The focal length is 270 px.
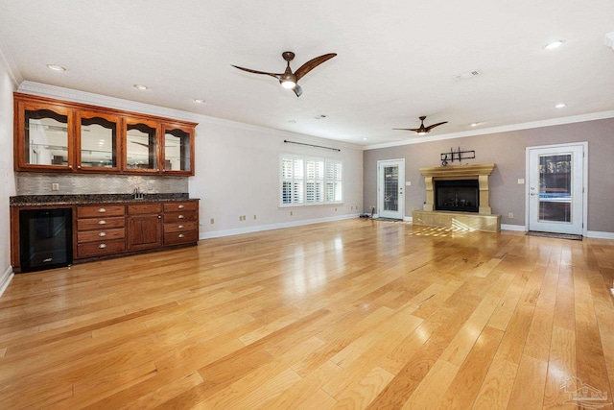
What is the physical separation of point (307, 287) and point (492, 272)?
2416 mm

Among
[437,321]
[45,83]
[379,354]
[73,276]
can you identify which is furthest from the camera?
[45,83]

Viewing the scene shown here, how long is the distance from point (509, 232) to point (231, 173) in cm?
686

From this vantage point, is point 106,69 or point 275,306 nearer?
point 275,306

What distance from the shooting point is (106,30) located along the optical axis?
8.84 feet

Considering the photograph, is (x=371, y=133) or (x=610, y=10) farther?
(x=371, y=133)

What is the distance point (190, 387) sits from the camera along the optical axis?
4.71 ft

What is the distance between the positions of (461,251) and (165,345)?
4.53 meters

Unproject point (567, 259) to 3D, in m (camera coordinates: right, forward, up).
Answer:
(3.91, 3.99, -0.82)

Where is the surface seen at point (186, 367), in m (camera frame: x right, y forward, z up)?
(-0.73, 1.61, -0.98)

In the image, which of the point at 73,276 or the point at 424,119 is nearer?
the point at 73,276

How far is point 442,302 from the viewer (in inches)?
97.8

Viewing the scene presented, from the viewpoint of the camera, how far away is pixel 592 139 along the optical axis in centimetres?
571

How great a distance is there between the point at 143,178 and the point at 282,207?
11.4 feet

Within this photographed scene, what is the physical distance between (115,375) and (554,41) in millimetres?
4904

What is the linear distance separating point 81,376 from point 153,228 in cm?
338

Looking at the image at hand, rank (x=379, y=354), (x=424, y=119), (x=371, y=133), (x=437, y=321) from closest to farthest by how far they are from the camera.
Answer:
(x=379, y=354) → (x=437, y=321) → (x=424, y=119) → (x=371, y=133)

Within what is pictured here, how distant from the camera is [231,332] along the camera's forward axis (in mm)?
2006

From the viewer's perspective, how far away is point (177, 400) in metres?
1.34

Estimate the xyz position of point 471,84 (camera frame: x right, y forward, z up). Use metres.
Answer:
(2.52, 4.06, 1.85)

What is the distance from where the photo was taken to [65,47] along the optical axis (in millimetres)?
3016

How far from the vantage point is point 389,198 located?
9320mm

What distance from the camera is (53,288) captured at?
2.92 m
